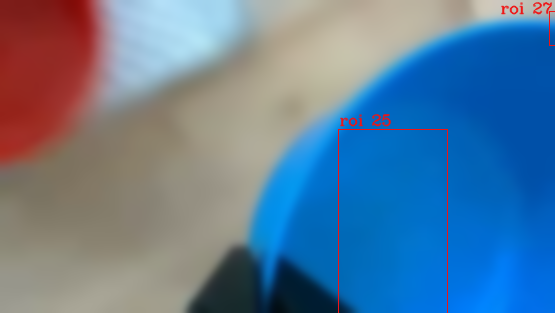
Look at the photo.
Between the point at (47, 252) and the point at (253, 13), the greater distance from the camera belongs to the point at (253, 13).
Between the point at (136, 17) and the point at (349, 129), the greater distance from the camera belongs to the point at (136, 17).
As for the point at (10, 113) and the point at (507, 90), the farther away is the point at (10, 113).
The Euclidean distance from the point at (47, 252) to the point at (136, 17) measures 14.0 cm.
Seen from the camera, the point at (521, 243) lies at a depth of 15.4 cm.
